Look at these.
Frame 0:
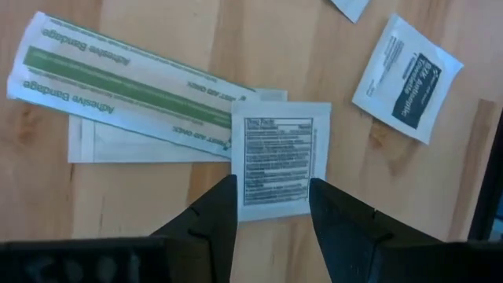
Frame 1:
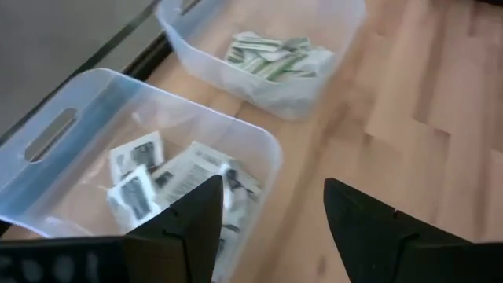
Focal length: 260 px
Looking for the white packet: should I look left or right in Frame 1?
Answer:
Left
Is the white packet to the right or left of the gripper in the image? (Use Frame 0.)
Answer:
Right
